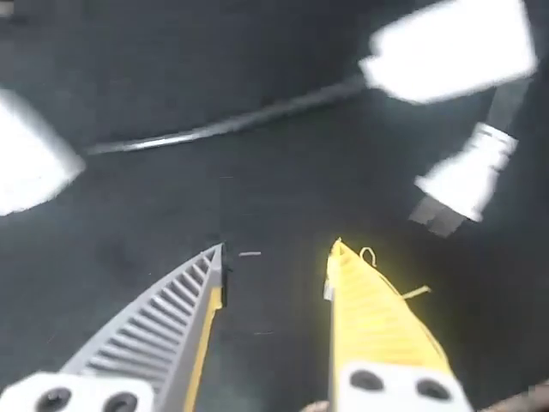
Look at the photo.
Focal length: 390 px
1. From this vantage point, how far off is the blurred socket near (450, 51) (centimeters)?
16.8 cm
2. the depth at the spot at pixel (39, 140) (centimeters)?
18.2 cm
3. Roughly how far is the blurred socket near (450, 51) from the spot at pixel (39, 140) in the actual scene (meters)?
0.188 m
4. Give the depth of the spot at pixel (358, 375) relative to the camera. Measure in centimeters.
7.5 cm
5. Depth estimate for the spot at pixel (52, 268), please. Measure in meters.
0.196 m
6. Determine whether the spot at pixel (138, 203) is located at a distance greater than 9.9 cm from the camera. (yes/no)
Yes
